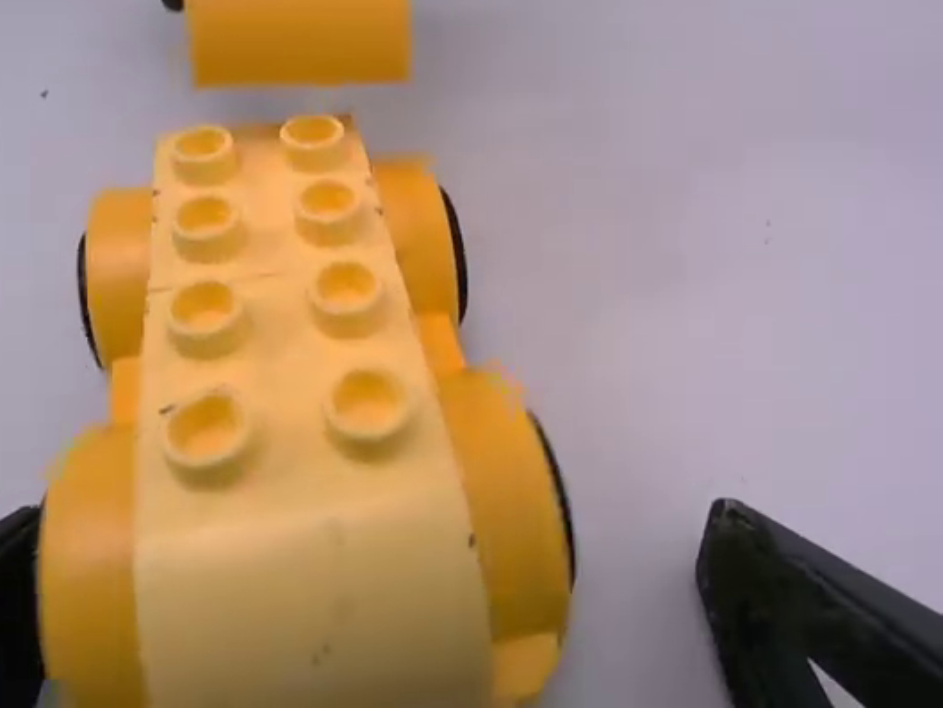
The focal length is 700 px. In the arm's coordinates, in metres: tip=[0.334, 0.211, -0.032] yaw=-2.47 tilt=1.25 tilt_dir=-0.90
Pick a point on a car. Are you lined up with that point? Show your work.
Car: pixel (273, 318)
Where the gripper would land if lowered straight down: (379, 544)
Offset right in the image ≈ -0.012 m
Offset up in the image ≈ 0.014 m
Image right, in the arm's axes = (cos(yaw), sin(yaw)) = (cos(-2.47), sin(-2.47)) = (-0.783, -0.622)
Image up, in the arm's axes = (-sin(yaw), cos(yaw)) = (0.622, -0.783)
Move = offset right × image right + offset up × image up = -0.012 × (-0.783, -0.622) + 0.014 × (0.622, -0.783) = (0.018, -0.003) m
Target = tip + move = (0.334, 0.211) + (0.018, -0.003) = (0.352, 0.208) m
Length of the move = √(0.018² + (-0.003)²) = 0.018 m
Lined up (within 0.02 m)? 0.018 < 0.02, so yes
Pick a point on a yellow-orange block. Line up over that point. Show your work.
Yellow-orange block: pixel (298, 4)
Where the gripper would land if lowered straight down: (379, 544)
Offset right in the image ≈ -0.011 m
Offset up in the image ≈ 0.055 m
Image right, in the arm's axes = (cos(yaw), sin(yaw)) = (cos(-2.47), sin(-2.47)) = (-0.783, -0.622)
Image up, in the arm's axes = (-sin(yaw), cos(yaw)) = (0.622, -0.783)
Move = offset right × image right + offset up × image up = -0.011 × (-0.783, -0.622) + 0.055 × (0.622, -0.783) = (0.043, -0.036) m
Target = tip + move = (0.334, 0.211) + (0.043, -0.036) = (0.377, 0.175) m
Length of the move = √(0.043² + (-0.036)²) = 0.056 m
Lined up already (within 0.02 m)? 0.056 ≥ 0.02, so no
